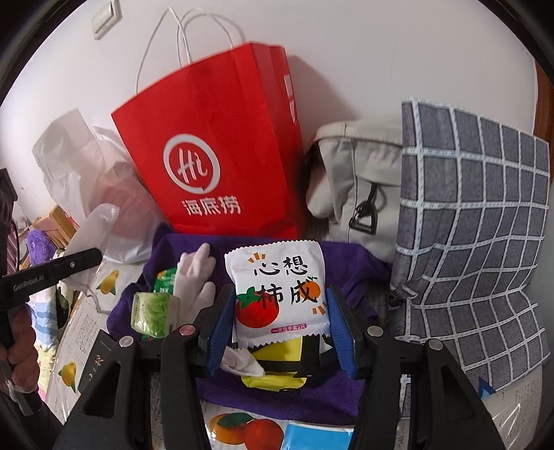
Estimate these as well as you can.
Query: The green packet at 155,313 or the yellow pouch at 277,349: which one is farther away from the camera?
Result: the green packet
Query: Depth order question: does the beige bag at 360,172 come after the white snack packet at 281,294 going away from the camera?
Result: yes
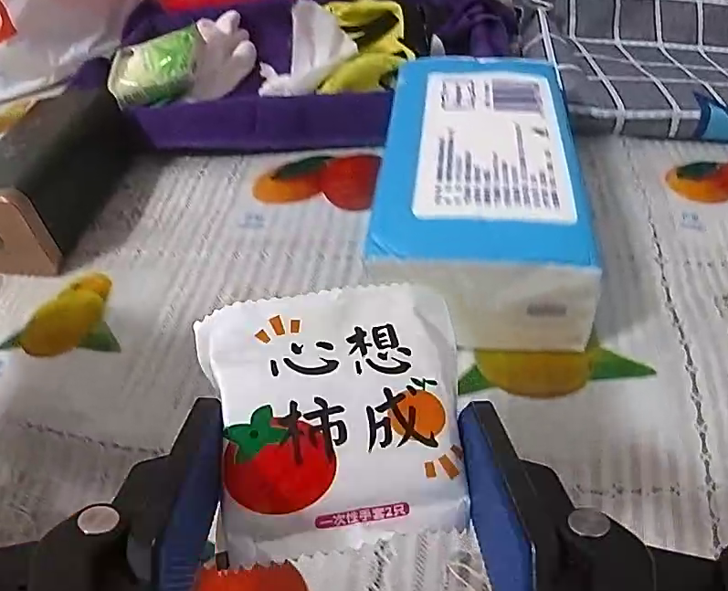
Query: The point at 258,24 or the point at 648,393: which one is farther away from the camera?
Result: the point at 258,24
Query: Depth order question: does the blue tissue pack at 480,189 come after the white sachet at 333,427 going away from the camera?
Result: yes
